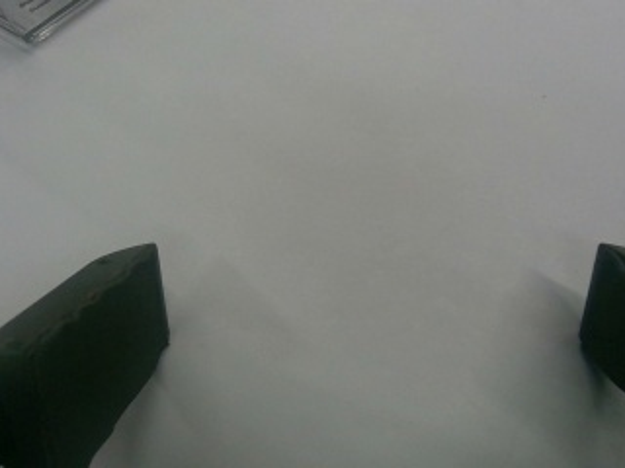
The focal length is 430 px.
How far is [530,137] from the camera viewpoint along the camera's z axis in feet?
0.389

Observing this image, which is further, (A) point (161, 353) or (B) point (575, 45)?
(B) point (575, 45)

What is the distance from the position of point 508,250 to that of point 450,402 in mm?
40

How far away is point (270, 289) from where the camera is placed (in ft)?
0.333

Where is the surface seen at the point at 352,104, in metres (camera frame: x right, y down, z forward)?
(0.012, -0.039, 0.126)

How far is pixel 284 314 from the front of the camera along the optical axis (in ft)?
0.324

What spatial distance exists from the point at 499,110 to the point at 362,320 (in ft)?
0.251

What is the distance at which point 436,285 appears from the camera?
0.100 m

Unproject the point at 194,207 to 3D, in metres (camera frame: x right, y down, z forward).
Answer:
(-0.031, -0.007, 0.113)

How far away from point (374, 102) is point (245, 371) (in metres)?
0.084

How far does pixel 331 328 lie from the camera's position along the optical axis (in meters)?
0.097

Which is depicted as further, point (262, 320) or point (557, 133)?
point (557, 133)

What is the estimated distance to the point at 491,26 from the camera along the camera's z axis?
13.9 cm

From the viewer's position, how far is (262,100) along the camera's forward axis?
0.128 m

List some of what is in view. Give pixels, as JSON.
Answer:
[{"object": "clear box", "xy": [30, 18]}]

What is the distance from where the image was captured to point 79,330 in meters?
0.063

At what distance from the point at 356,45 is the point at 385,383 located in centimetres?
10.4
